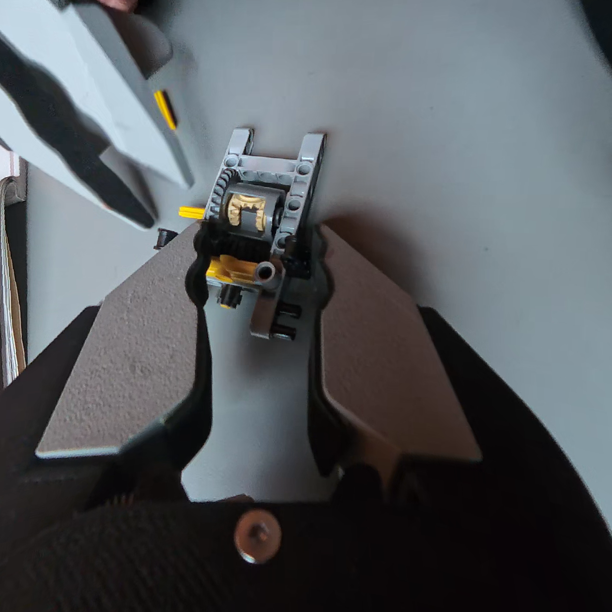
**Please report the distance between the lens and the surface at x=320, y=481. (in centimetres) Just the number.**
14.2

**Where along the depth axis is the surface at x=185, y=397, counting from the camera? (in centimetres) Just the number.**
7.2

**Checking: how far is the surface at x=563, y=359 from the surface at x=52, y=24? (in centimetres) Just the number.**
19.1

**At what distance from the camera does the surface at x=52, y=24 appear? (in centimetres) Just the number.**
10.3

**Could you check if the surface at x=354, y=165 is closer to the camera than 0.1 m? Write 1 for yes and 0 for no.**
0

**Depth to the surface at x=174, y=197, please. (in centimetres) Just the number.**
16.8

